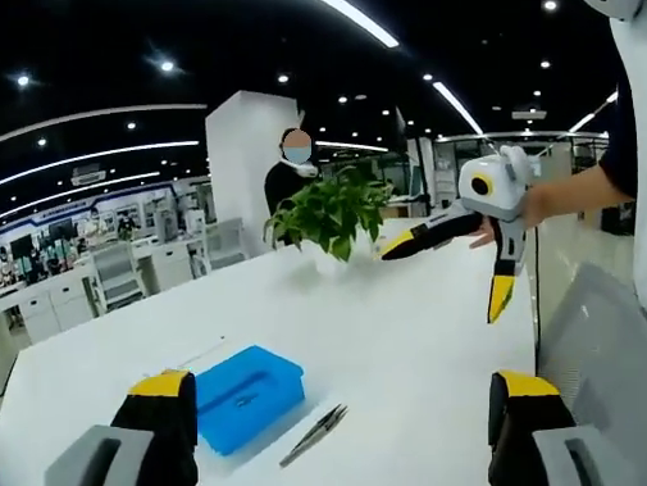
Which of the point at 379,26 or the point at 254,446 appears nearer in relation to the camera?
the point at 254,446

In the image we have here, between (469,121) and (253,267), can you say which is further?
(469,121)

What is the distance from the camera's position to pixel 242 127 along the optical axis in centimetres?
307.5

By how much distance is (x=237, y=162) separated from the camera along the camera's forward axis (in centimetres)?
322.1

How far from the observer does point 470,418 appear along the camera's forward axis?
23.9 centimetres

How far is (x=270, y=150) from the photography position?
11.202ft

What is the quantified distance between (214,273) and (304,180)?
0.890 metres

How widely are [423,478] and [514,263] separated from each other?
0.801ft

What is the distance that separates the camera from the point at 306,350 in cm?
46.8

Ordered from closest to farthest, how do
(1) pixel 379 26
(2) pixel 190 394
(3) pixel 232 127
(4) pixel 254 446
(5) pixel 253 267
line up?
(2) pixel 190 394 → (4) pixel 254 446 → (5) pixel 253 267 → (1) pixel 379 26 → (3) pixel 232 127

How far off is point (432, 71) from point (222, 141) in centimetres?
321.6

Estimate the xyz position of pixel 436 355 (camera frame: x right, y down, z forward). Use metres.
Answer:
(0.180, 0.181, 0.383)

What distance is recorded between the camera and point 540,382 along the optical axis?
0.072m

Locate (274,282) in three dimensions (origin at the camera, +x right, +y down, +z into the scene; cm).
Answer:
(-16.6, 13.3, 90.5)

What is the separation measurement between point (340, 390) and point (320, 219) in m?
0.527

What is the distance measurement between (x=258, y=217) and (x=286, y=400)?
3095 millimetres

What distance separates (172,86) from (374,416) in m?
3.784

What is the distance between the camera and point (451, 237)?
311mm

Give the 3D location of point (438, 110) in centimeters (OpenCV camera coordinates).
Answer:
(228.0, -271.2, 468.2)

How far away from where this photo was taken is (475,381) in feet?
0.982

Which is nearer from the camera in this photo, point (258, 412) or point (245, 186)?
point (258, 412)

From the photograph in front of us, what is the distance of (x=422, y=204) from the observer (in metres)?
2.171

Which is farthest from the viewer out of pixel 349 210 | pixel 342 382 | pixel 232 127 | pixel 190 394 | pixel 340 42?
pixel 232 127
